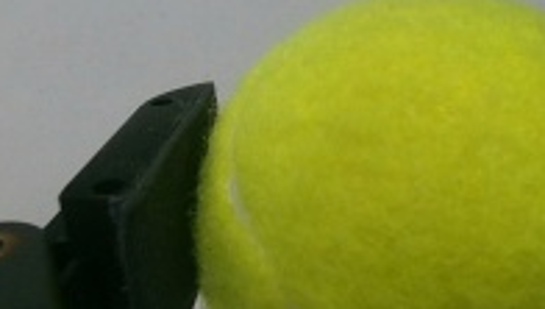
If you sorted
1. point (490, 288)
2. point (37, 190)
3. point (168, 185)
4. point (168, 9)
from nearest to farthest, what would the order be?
point (490, 288) → point (168, 185) → point (37, 190) → point (168, 9)

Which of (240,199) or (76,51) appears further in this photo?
(76,51)

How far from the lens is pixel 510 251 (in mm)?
68

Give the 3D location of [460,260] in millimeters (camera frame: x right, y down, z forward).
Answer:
(22, 13, 69)

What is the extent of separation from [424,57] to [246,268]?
0.037 metres

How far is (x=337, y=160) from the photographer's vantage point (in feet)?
0.251

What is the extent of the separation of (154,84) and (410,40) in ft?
0.333

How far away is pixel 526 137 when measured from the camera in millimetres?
71

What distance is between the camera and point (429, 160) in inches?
2.84

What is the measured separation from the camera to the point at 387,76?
0.078m

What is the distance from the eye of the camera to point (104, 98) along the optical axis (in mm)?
167

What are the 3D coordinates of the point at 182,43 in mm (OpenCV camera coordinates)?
(-24, -31, 175)

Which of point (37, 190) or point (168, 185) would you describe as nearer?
point (168, 185)

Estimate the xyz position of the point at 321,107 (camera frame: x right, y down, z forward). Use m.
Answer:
(0.007, -0.006, 0.080)

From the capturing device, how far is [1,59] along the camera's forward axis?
0.172 m

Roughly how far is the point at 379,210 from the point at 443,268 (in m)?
0.010

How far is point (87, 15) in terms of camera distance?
7.02 inches

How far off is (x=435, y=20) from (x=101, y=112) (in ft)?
0.348

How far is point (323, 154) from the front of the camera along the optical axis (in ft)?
0.255

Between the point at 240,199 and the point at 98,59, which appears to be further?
the point at 98,59

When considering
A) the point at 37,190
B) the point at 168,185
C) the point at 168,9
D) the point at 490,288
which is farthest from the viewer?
the point at 168,9

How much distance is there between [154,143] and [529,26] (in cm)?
5.7

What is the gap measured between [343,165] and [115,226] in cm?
2.9
